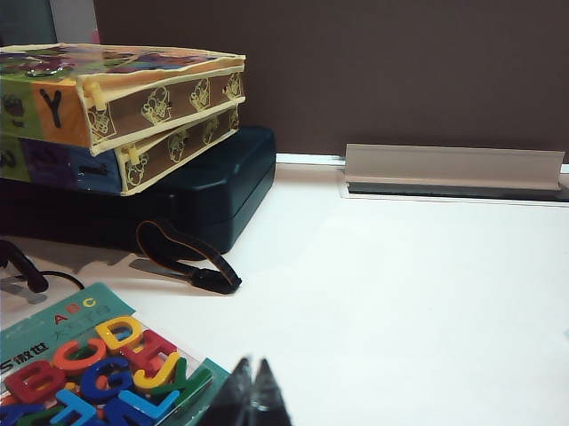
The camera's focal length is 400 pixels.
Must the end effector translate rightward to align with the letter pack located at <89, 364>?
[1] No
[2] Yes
1
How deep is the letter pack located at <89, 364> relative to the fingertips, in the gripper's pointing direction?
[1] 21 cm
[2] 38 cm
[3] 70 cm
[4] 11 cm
4
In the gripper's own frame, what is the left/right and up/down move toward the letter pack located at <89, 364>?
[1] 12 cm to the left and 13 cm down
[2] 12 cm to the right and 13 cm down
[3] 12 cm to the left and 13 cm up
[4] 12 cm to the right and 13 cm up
1
